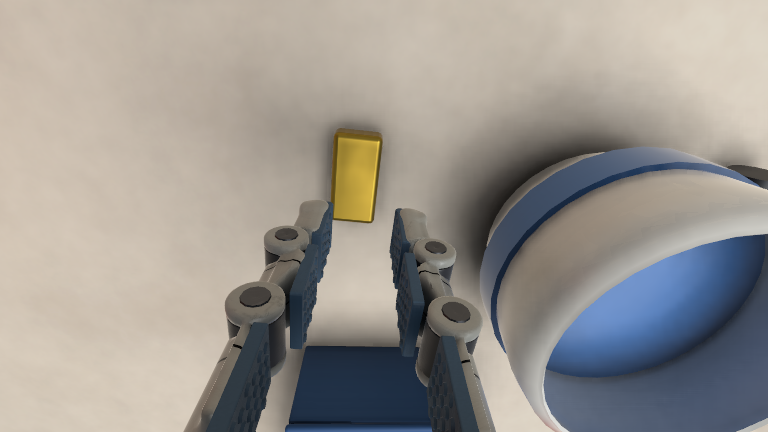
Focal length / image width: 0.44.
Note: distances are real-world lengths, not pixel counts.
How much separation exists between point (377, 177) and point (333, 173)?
0.02m

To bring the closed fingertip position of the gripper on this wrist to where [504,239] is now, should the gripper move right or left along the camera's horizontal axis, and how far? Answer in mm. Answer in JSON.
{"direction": "right", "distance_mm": 68}

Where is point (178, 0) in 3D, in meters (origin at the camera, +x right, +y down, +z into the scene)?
(-0.096, -0.101, 0.165)

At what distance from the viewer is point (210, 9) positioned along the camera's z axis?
167 mm

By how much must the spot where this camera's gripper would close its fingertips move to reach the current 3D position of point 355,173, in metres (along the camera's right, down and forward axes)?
(-0.006, -0.036, 0.052)

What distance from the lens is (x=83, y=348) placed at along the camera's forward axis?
0.876 ft

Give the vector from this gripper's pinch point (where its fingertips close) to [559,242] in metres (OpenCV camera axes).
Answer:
(0.080, -0.003, 0.003)

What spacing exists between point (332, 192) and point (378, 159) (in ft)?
0.10

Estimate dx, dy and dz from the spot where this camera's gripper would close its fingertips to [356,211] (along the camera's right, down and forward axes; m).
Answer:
(-0.007, -0.016, 0.062)

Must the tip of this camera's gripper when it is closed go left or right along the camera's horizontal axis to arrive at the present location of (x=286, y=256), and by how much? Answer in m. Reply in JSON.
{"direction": "left", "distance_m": 0.022}

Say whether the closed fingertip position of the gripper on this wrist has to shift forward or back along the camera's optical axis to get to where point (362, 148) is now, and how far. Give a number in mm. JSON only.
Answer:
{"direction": "forward", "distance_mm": 45}

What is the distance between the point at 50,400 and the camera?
29.4 centimetres

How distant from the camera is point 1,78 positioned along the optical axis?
0.18m

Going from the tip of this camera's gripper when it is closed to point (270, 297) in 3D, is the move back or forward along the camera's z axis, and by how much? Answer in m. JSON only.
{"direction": "back", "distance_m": 0.047}

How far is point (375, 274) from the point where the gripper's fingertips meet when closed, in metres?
0.10

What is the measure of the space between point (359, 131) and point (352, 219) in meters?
0.05

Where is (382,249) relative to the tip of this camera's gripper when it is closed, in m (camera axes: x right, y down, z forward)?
(0.008, 0.008, 0.091)

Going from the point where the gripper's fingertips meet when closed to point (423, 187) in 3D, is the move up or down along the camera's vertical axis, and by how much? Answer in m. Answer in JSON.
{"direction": "up", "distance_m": 0.030}

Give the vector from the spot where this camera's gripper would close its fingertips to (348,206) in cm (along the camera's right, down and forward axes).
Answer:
(-1.1, -1.9, 6.1)

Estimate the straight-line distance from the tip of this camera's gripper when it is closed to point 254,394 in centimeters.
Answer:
6.9
